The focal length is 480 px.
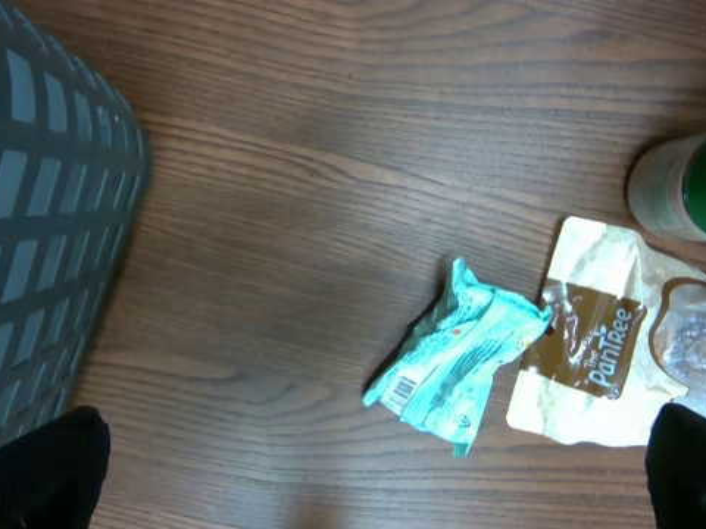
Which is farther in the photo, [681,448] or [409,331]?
[409,331]

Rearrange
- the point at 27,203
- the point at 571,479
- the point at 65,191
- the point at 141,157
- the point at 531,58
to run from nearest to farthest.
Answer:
the point at 27,203
the point at 65,191
the point at 141,157
the point at 531,58
the point at 571,479

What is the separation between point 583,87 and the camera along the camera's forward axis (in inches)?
12.49

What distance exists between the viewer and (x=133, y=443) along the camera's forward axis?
13.84 inches

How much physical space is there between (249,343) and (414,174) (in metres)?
0.165

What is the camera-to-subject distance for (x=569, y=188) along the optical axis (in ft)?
1.068

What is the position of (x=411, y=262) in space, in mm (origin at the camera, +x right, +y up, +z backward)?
(41, 2, -333)

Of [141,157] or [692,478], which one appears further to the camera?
[141,157]

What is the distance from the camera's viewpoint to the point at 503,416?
1.135 ft

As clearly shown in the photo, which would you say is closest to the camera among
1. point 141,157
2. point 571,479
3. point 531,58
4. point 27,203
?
point 27,203

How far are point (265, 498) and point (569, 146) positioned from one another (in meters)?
0.335

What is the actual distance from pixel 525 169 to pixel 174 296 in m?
0.259

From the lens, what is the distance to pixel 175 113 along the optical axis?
323mm

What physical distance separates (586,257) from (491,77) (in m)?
0.139

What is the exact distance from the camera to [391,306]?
1.105 ft

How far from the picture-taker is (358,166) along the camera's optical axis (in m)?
0.326

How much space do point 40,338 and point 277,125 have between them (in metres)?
0.187

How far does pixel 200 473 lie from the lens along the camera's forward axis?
1.161 feet

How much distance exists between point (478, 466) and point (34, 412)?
289 millimetres

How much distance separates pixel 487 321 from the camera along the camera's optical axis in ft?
0.998

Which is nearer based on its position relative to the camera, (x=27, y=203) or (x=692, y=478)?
(x=692, y=478)

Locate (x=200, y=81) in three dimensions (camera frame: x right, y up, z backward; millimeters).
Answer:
(-101, 122, -320)

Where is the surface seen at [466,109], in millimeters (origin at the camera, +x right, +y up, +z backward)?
(77, 105, -320)
